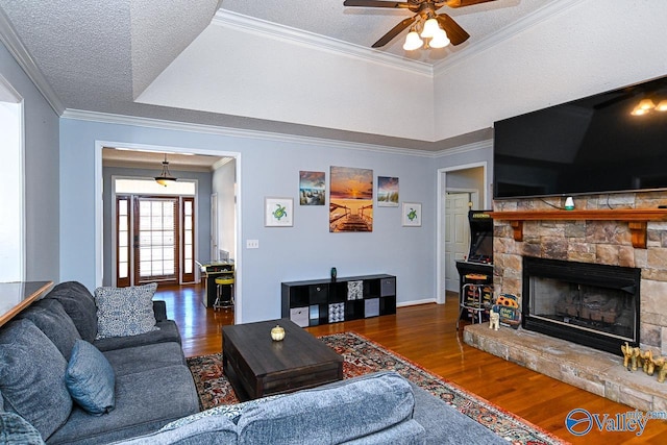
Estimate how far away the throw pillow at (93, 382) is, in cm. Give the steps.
Edge pixels: (90, 343), (90, 414)
Real span ≈ 34.4 cm
Apparent span = 414 − 343 = 71 px
Focal length ≈ 370 px
Depth = focal length × real span ÷ apparent span = 370 × 34.4 ÷ 71 = 179.3 cm
